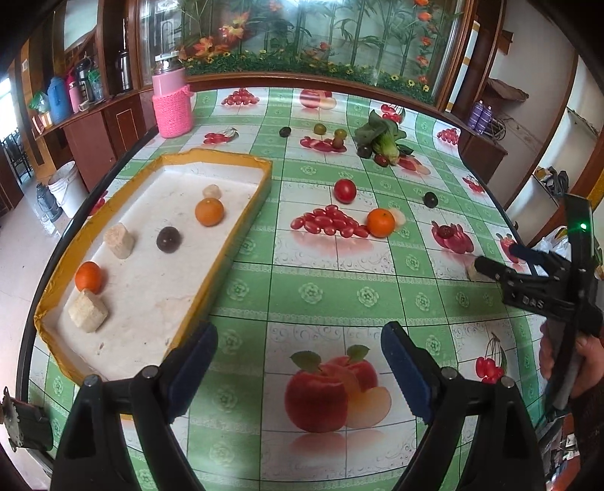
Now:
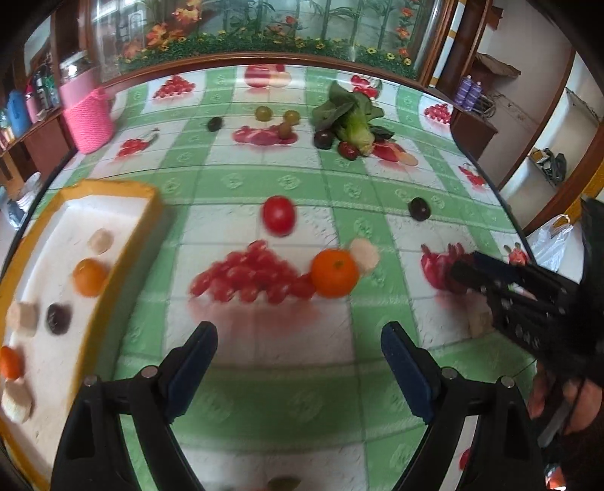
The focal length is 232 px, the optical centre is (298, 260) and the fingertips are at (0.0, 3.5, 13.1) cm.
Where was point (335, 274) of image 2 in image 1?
[383, 221]
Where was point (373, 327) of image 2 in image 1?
[404, 258]
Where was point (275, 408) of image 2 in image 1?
[350, 296]
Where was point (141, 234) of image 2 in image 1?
[260, 189]
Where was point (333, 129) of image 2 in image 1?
[371, 145]
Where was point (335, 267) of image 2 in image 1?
[383, 216]
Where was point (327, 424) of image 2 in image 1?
[383, 310]
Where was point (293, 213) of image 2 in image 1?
[354, 190]
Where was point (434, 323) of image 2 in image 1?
[442, 265]
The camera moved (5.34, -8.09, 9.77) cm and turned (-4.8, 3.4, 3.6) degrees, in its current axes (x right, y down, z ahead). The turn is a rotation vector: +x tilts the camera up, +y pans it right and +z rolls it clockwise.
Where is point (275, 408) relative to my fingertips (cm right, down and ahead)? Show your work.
Same point in image 1: (350, 296)
Lens distortion: too large to triangulate
Depth ~ 12.5 cm
Right of the camera ~ -1.4 cm
Down from the camera ~ 9.4 cm
Offset = (right, down, depth) - fingertips = (-1.4, 9.4, 12.5) - (0.0, 3.5, 13.1) = (-1.4, 5.9, -0.6) cm
Is that point where the fingertips would close? no
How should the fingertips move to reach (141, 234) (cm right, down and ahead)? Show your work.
Same point in image 1: (260, 189)
Lens distortion: too large to triangulate
Depth ~ 13.6 cm
Right of the camera ~ -11.1 cm
Down from the camera ~ -1.8 cm
Offset = (right, down, depth) - fingertips = (-11.1, -1.8, 13.6) - (0.0, 3.5, 13.1) = (-11.1, -5.3, 0.5) cm
Is that point where the fingertips would close? no
